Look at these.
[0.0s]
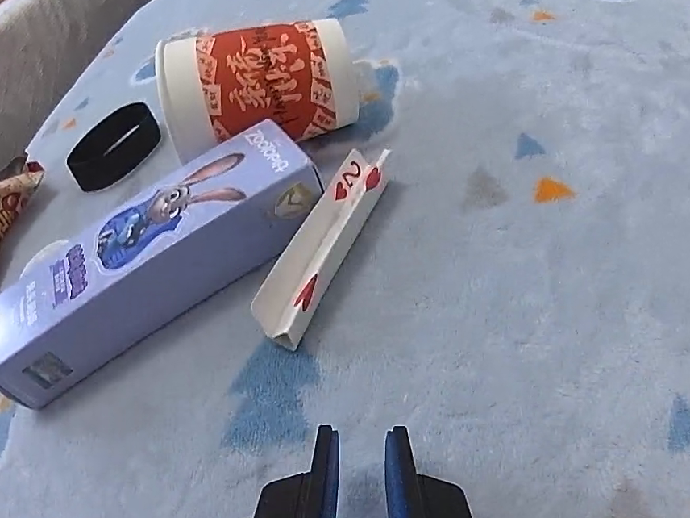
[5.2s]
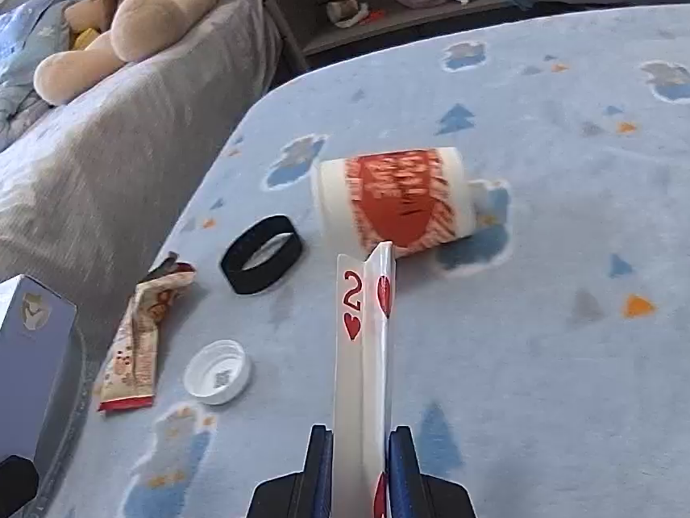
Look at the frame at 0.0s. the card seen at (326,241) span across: 1.9 cm.
